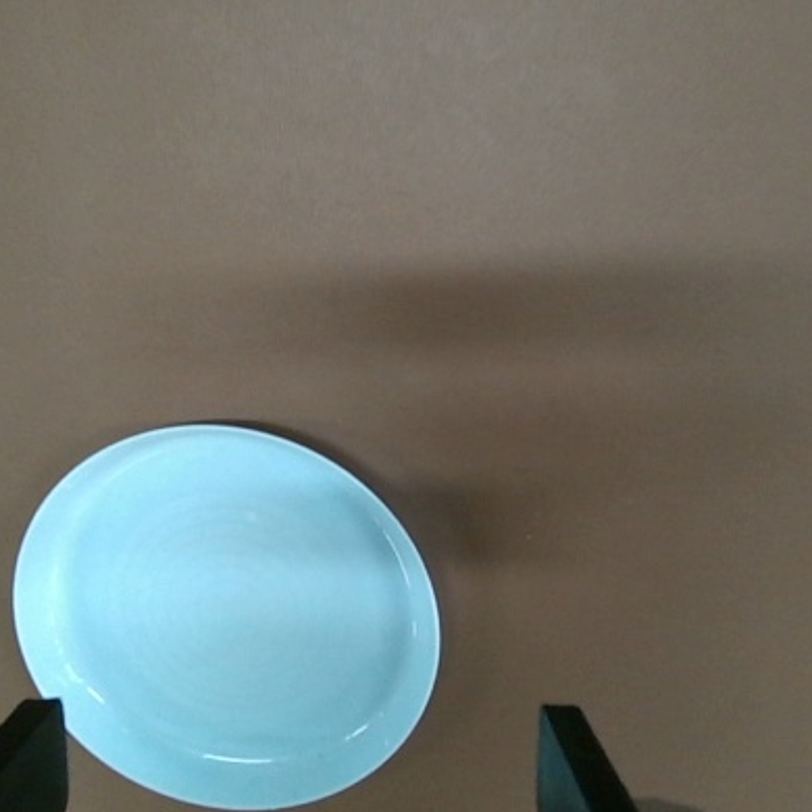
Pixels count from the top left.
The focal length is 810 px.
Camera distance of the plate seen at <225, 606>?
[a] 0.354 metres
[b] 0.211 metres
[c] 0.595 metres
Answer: a
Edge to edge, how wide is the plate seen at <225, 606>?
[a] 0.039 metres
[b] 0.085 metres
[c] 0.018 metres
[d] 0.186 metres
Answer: d
